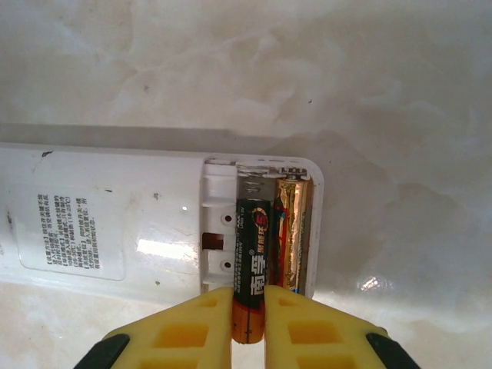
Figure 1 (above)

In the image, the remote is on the left.
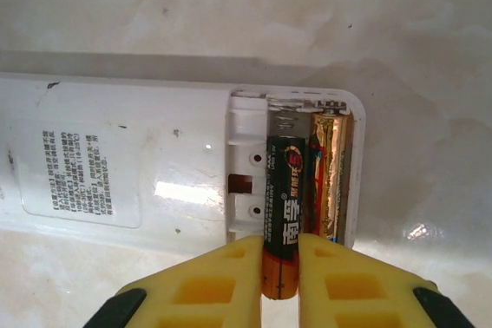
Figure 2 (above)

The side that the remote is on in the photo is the left.
